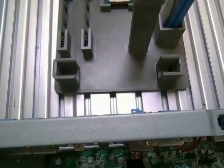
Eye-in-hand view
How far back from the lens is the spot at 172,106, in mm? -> It's roughly 302mm from the lens.
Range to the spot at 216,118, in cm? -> 12.5cm, roughly.
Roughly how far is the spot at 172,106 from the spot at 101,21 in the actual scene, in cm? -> Just about 18.2cm.
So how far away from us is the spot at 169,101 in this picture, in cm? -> Maybe 30.5cm.
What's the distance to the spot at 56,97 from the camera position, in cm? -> Close to 31.0cm.
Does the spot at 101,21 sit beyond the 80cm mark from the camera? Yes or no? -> no
